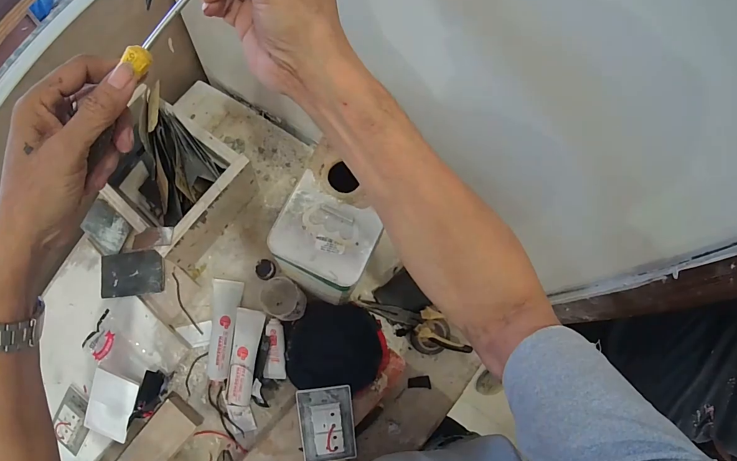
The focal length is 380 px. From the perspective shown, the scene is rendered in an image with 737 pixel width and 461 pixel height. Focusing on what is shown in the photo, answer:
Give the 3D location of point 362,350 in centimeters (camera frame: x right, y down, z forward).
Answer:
(-0.6, 17.9, 55.3)

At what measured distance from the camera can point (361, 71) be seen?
0.240m

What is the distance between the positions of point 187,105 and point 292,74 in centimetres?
57.5

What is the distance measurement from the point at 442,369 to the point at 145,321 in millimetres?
501

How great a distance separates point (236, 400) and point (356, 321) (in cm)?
22.9

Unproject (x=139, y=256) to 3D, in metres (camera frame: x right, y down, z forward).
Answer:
(-0.392, 0.043, 0.574)

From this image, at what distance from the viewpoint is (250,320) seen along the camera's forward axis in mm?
579

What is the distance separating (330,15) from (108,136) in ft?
0.557

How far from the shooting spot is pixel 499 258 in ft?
0.969

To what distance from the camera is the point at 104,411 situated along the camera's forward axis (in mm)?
454

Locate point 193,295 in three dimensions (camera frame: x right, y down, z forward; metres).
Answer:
(-0.297, 0.111, 0.600)

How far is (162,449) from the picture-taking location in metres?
0.473

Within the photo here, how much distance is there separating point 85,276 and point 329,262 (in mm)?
477

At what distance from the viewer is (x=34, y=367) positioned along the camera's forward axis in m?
0.178

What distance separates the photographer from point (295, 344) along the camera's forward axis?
57.6cm

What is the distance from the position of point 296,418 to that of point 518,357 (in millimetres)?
381

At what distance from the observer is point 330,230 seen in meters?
0.413

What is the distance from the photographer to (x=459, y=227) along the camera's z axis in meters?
0.286
